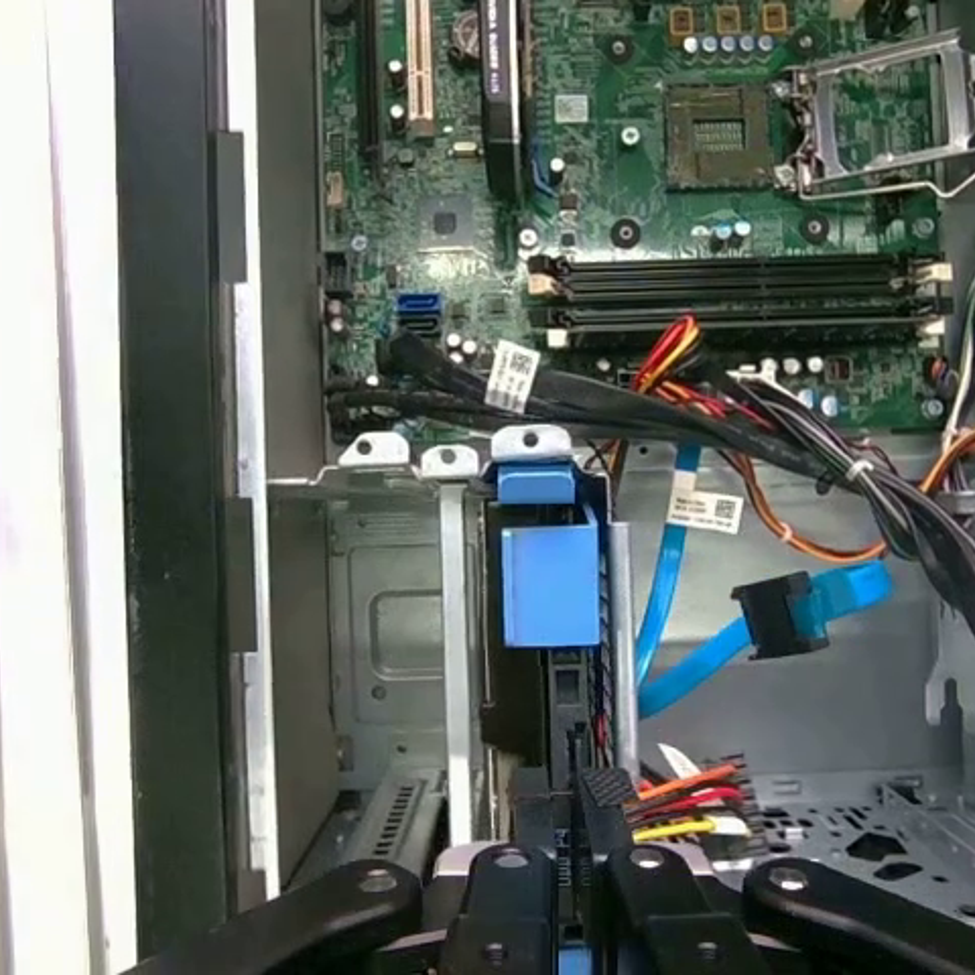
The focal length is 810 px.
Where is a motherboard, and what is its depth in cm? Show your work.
Pixel: (561, 173)
Edges: (326, 215), (937, 215)
Apparent span = 937 - 326 = 611 px
Physical span: about 24.2 cm
Distance = focal length * physical span / apparent span = 810 * 24.2 / 611 = 32.1 cm
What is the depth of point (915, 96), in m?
0.318
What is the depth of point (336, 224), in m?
0.318
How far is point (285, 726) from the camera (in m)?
0.244
